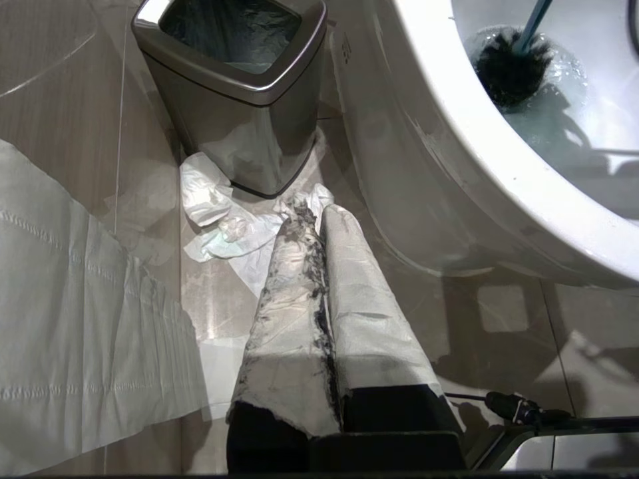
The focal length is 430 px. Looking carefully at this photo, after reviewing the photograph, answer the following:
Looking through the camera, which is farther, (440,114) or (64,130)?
(64,130)

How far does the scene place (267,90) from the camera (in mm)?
515

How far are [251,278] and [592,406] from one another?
1.886 ft

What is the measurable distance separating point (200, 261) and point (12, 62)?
1.538 ft

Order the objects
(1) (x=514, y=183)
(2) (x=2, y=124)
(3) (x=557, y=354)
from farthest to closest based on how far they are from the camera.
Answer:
(3) (x=557, y=354)
(2) (x=2, y=124)
(1) (x=514, y=183)

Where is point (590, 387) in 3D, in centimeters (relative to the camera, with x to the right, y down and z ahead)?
(42.5, 23.4, 71.7)

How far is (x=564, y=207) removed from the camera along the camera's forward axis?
0.220m

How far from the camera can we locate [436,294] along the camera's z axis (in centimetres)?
75.6

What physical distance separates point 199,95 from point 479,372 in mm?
598

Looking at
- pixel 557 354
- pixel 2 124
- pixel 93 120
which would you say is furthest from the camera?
pixel 557 354

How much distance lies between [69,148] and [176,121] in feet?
0.968

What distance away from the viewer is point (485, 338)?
734mm

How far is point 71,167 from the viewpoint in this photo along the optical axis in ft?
1.265

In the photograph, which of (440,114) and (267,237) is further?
(267,237)

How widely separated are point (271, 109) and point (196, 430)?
488mm

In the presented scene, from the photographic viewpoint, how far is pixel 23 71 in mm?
332

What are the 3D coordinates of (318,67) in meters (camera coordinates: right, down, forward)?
(-0.003, -0.241, 0.611)

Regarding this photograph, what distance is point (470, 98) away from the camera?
9.10 inches

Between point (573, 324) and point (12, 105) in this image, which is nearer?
point (12, 105)

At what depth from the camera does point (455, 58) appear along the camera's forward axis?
235 mm

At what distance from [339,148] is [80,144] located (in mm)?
523

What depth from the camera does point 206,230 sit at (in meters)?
0.764

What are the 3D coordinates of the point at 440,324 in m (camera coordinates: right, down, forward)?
(0.200, 0.142, 0.738)
